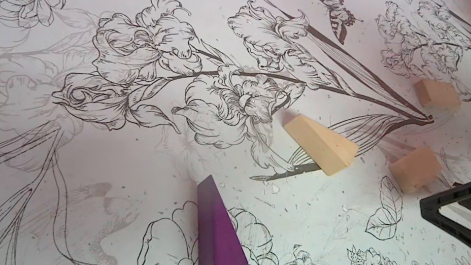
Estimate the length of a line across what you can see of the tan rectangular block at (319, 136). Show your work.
Real span ≈ 5.7 cm
Opposite edges: (300, 115), (347, 166)
Apparent span = sqrt((347 - 300)^2 + (166 - 115)^2) = 69 px
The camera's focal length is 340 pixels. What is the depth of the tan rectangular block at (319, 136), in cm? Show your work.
Depth = focal length * real span / apparent span = 340 * 5.7 / 69 = 28.1 cm
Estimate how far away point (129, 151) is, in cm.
24.7
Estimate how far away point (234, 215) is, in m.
0.259
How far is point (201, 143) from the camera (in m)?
0.274
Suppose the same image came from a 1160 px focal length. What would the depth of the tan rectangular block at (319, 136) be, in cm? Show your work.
Depth = focal length * real span / apparent span = 1160 * 5.7 / 69 = 95.8 cm
